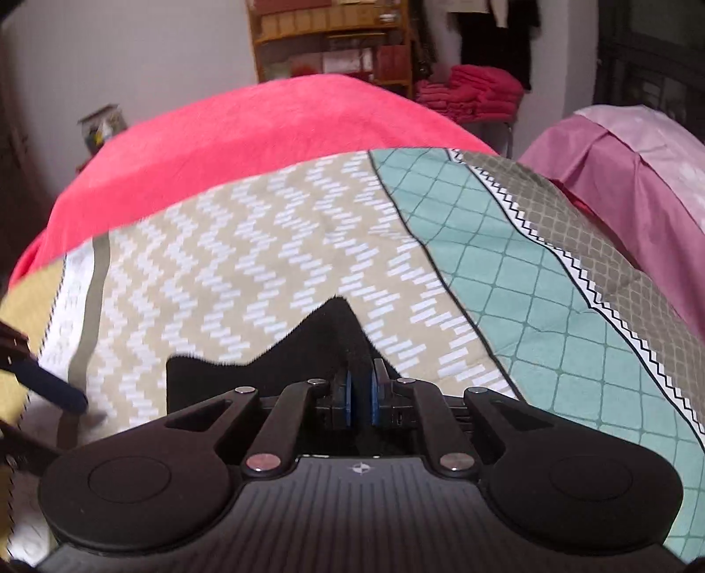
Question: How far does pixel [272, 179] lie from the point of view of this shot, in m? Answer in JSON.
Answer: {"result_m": 0.270}

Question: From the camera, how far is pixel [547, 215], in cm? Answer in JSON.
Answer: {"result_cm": 22.6}

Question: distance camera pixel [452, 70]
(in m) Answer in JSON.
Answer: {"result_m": 1.464}

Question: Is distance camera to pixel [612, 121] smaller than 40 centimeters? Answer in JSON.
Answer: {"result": false}

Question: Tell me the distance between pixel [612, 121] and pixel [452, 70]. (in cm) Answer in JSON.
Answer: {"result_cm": 125.0}

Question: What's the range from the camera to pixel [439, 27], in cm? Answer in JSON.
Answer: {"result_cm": 134.1}

